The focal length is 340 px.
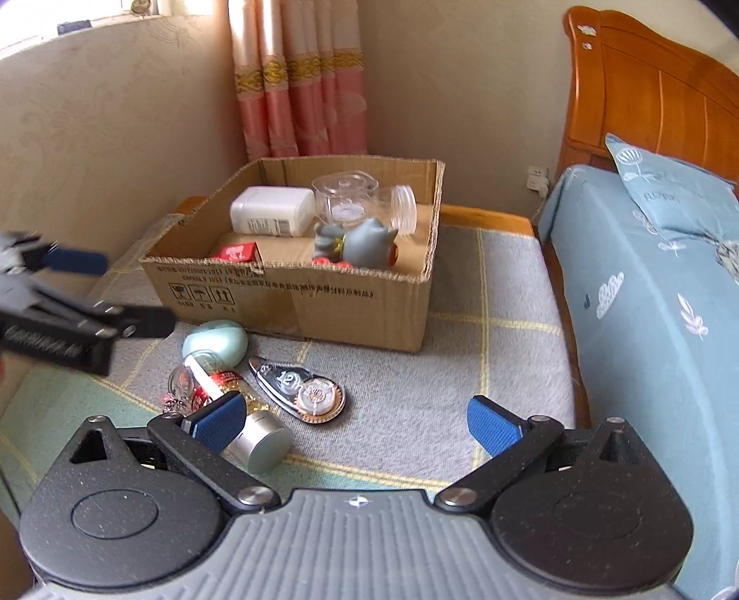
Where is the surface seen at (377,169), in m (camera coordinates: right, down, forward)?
(0.023, -0.187, 0.410)

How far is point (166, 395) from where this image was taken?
0.831 feet

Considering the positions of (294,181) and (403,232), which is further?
(294,181)

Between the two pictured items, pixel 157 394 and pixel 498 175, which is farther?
pixel 498 175

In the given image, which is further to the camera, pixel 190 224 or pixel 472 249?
pixel 472 249

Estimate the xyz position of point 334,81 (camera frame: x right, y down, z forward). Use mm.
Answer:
(-65, -617, 748)

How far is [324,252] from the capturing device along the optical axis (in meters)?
0.297

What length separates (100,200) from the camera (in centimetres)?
36.9

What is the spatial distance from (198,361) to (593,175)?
45.57 inches

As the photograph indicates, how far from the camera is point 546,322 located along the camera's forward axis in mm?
291

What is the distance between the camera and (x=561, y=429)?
0.080 m

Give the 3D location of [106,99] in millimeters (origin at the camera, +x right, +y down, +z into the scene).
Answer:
(-363, -312, 316)

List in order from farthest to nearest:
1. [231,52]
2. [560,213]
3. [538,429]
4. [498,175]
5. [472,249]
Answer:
[498,175], [560,213], [231,52], [472,249], [538,429]

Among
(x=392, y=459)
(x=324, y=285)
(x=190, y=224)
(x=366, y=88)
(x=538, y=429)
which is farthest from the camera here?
(x=366, y=88)

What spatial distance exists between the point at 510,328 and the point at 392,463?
162 mm

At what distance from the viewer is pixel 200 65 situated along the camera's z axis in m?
0.480

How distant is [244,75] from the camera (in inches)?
20.67

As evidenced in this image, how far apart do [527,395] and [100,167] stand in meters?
0.579

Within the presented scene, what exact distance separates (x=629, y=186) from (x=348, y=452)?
3.543ft

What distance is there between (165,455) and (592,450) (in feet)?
0.352

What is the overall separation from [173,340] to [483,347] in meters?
0.285

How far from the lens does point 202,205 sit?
0.338 meters

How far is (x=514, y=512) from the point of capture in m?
0.049
